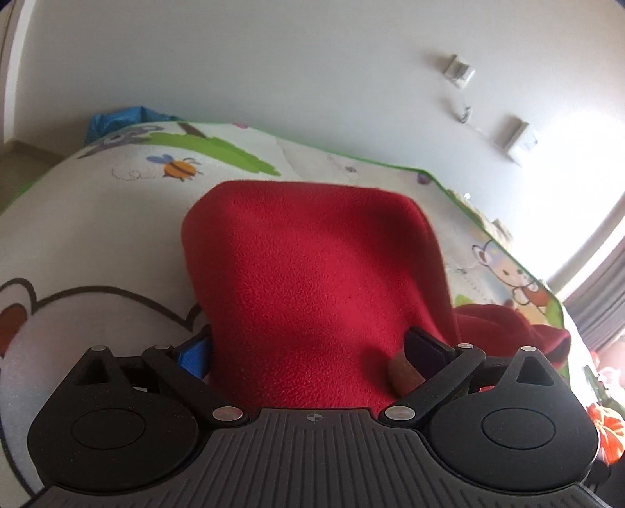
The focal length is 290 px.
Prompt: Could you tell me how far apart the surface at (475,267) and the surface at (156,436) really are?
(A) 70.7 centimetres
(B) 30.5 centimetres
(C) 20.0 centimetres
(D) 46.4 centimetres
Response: (A) 70.7 centimetres

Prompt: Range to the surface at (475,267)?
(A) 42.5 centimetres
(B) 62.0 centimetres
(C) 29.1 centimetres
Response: (B) 62.0 centimetres

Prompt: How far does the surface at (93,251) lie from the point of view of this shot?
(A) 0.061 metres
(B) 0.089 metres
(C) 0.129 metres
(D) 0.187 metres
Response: (D) 0.187 metres

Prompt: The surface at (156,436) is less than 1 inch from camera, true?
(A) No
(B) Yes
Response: (A) No

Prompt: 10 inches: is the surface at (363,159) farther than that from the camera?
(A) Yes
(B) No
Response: (A) Yes

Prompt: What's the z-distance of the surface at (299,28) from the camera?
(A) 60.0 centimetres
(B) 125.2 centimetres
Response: (A) 60.0 centimetres

